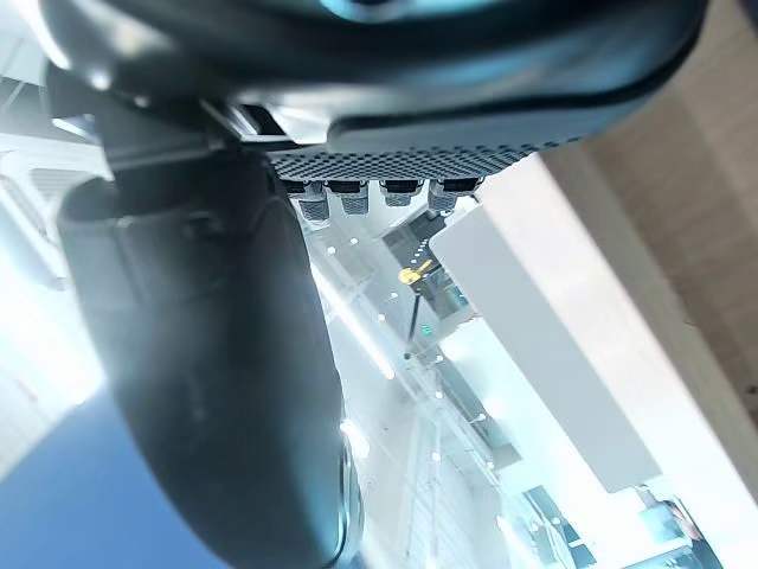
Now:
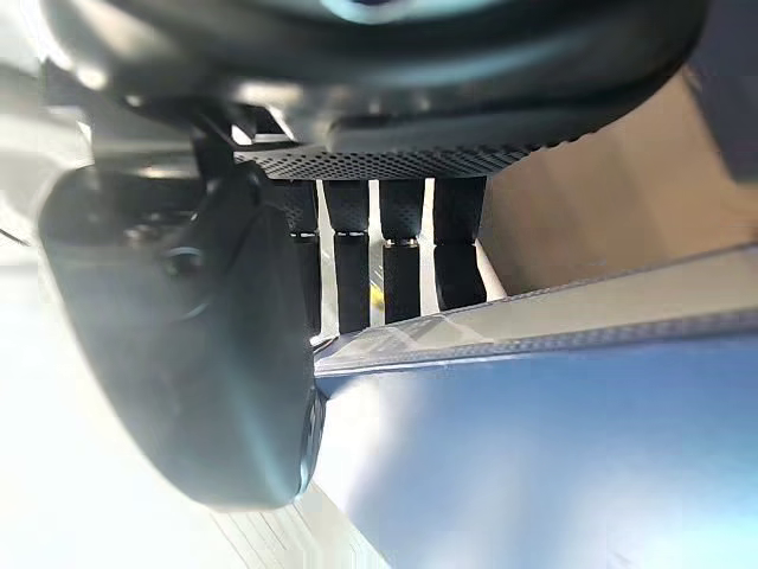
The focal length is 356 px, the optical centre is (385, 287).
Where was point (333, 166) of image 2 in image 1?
on the gripper
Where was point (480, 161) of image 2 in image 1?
on the gripper
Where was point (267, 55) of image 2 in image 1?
on the gripper
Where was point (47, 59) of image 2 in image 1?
on the gripper
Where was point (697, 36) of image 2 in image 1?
on the gripper
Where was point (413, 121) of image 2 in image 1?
on the gripper
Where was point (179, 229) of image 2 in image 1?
moved
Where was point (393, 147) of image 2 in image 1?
on the gripper
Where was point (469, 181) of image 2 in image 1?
on the gripper
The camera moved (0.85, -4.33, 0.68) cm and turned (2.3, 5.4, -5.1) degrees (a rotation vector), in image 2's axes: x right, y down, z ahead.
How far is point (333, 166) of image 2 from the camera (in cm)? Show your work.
In image 1: it moves with the camera, so can't triangulate
Depth ≈ 8.9 cm
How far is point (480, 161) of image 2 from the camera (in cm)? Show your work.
In image 1: it moves with the camera, so can't triangulate
Depth ≈ 8.4 cm
